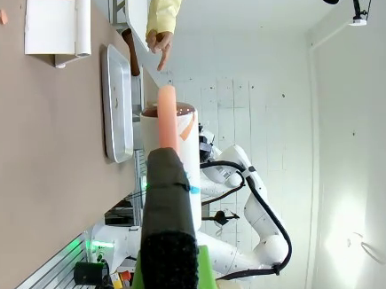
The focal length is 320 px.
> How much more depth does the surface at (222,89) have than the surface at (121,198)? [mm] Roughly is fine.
3306 mm.
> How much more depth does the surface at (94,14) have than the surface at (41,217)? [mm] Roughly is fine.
331 mm.
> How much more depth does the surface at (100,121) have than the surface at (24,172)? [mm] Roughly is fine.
422 mm.
